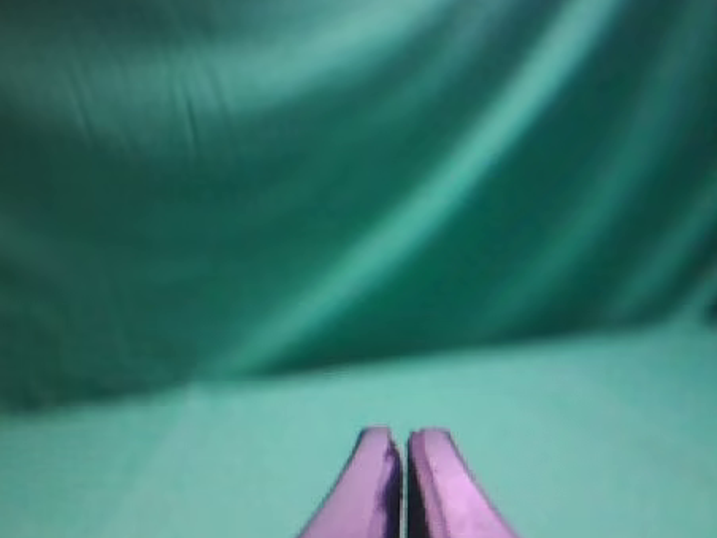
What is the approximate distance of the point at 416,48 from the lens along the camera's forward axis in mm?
500

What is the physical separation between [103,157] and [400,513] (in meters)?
0.435

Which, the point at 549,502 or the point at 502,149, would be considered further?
the point at 502,149

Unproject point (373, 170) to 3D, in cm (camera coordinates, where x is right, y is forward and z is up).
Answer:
(1.0, 52.7, 6.7)

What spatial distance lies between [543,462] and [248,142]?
0.269 m

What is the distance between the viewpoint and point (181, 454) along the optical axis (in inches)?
21.10

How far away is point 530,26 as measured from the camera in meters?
0.515

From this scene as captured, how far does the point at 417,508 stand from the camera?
9.5 cm

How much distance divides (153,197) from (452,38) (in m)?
0.220

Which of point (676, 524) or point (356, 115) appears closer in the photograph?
point (676, 524)

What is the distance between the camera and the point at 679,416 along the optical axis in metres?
0.460

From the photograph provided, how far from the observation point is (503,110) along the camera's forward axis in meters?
0.532

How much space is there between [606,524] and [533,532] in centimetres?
3.7

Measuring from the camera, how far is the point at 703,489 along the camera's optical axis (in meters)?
0.401

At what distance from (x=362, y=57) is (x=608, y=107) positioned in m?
0.181

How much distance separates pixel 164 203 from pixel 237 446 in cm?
16.8

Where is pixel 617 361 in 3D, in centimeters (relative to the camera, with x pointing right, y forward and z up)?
(17.8, 52.8, -6.3)

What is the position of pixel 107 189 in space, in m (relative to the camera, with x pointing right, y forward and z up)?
(-0.158, 0.502, 0.050)

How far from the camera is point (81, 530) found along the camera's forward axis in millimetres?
478

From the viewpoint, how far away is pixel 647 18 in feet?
1.729

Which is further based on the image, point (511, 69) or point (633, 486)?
point (511, 69)
